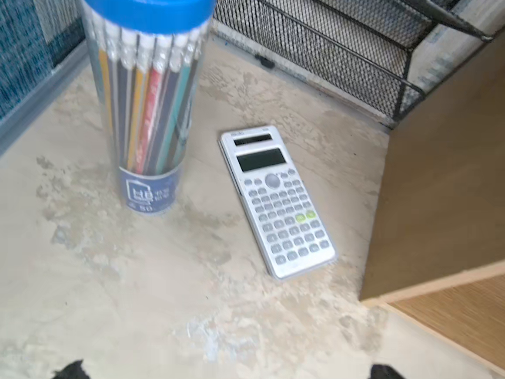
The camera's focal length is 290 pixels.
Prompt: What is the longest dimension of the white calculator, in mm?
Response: 170 millimeters

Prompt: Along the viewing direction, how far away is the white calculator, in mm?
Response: 312 millimeters

